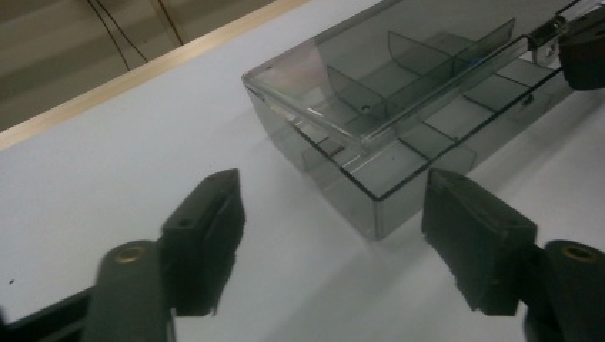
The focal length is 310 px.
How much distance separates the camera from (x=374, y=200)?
12.2cm

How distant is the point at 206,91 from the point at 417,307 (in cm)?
24.3

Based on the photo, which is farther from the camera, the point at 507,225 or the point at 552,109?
the point at 552,109

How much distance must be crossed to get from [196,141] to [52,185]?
0.384ft

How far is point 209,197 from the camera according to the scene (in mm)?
77

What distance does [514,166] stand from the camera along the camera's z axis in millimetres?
169

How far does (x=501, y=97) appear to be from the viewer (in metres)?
0.203

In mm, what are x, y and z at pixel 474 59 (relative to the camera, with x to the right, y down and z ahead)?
(116, -76, 207)

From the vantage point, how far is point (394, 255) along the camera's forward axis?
151mm

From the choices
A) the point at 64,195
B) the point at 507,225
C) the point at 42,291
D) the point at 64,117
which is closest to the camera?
the point at 507,225

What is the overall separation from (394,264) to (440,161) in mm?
54

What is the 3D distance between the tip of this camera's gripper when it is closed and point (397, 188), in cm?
2.9

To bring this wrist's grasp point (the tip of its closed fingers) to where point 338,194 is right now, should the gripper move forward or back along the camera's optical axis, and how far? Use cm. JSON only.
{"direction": "forward", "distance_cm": 4.9}

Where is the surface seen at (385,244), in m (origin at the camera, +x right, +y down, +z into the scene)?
(0.042, 0.037, 0.155)

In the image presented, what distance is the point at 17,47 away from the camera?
3.394ft

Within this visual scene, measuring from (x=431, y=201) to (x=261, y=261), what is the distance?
10.2cm

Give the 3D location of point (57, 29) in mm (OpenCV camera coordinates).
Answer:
(-845, -491, 1060)

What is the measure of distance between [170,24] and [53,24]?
1.275 ft

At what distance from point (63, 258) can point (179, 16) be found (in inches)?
52.55

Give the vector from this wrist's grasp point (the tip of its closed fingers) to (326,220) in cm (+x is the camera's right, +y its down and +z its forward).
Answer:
(0.3, 1.9, 5.7)

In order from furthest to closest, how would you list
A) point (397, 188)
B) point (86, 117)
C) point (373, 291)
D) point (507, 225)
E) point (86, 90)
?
point (86, 90)
point (86, 117)
point (373, 291)
point (397, 188)
point (507, 225)

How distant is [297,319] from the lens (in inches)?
5.52

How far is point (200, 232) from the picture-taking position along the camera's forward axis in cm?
6.6

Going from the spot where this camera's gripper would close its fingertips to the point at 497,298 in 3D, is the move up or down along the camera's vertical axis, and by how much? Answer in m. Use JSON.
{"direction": "down", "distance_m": 0.021}

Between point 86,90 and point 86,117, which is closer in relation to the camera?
point 86,117

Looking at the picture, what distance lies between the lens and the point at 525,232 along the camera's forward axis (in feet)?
0.198

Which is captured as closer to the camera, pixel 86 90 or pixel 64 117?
pixel 64 117
